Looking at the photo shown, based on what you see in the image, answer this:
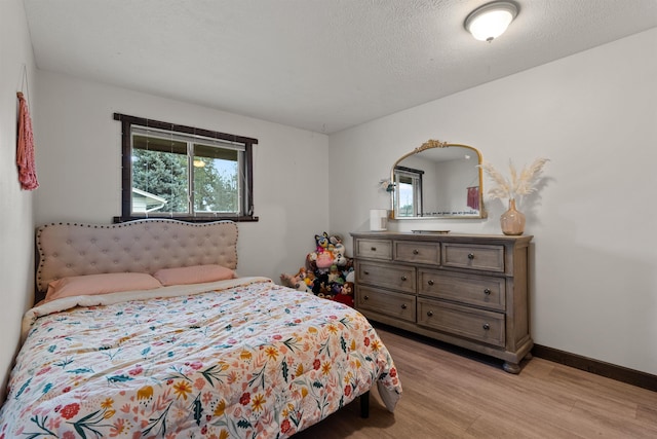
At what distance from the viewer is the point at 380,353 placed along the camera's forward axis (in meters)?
1.83

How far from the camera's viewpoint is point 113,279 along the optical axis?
2.46 meters

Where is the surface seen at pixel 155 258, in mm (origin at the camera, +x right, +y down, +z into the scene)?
(-1691, 381, 2953)

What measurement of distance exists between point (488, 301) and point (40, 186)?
385 centimetres

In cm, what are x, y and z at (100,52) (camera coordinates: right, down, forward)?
(-175, -127, 231)

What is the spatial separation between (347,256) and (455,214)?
167cm

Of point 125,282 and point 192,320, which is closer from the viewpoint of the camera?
point 192,320

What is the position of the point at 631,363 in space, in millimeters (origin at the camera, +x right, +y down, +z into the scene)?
(2184, 1035, 2176)

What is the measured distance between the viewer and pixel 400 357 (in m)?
2.63

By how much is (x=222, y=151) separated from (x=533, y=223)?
334 centimetres

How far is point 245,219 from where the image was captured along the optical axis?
3.69 metres

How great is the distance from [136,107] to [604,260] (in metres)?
4.30

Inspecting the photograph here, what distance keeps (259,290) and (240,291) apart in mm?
158

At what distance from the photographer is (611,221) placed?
2.26 m

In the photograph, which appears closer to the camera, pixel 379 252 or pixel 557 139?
pixel 557 139

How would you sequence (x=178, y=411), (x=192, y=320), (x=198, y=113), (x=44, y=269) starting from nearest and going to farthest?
(x=178, y=411)
(x=192, y=320)
(x=44, y=269)
(x=198, y=113)

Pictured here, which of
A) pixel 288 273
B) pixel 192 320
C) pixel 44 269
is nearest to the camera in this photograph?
pixel 192 320

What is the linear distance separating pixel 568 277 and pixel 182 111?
398cm

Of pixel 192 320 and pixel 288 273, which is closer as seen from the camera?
pixel 192 320

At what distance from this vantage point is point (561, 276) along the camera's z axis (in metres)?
2.50

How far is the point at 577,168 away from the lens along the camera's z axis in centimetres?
240

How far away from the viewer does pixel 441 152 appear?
3246 millimetres

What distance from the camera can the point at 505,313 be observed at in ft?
7.80
